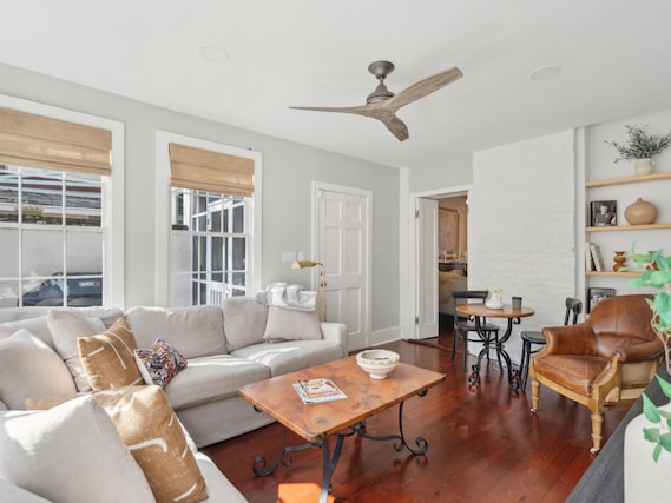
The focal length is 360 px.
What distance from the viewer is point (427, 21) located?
80.1 inches

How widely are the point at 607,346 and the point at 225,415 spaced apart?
2972mm

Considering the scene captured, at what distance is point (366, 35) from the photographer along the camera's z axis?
2166mm

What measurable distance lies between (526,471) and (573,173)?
9.61ft

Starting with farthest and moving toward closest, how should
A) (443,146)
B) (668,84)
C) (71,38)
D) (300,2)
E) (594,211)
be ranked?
(443,146)
(594,211)
(668,84)
(71,38)
(300,2)

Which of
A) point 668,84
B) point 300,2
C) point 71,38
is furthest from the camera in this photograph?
point 668,84

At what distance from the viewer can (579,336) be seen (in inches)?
115

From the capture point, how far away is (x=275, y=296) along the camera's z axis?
3.50 metres

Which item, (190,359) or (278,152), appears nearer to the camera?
(190,359)

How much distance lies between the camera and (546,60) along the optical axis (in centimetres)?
242

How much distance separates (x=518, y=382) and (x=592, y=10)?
2.94m

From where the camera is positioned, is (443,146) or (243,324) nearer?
(243,324)

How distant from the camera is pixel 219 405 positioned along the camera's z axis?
2.45m

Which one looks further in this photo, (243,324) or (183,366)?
(243,324)

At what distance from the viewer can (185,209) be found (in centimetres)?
348

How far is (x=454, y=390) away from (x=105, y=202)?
3462mm

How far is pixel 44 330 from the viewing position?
225 cm

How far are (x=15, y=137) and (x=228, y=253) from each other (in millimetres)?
1844

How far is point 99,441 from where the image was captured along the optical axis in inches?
35.0

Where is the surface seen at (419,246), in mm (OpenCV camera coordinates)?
(1210, -68, 5189)

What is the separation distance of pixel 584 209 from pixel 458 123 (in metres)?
1.60

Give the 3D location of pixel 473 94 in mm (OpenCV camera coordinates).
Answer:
(1131, -1284, 2938)

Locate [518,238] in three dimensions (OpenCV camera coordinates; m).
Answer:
(2.09, -0.15, 4.10)
